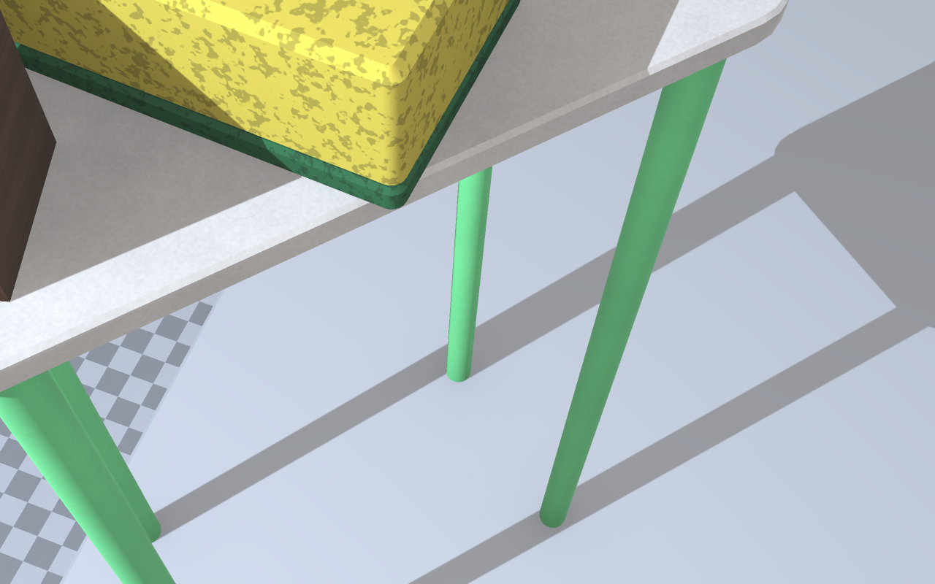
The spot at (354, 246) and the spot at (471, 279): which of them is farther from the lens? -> spot at (354, 246)
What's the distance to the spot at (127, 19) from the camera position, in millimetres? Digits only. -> 183
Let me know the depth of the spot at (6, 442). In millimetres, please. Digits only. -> 1275
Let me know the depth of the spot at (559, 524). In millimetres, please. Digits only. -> 484
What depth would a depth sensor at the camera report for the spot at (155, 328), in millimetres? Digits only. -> 1355
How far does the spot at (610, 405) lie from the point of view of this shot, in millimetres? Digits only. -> 516
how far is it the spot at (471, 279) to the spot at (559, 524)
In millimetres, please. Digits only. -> 116
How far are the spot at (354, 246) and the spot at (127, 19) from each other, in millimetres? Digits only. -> 369
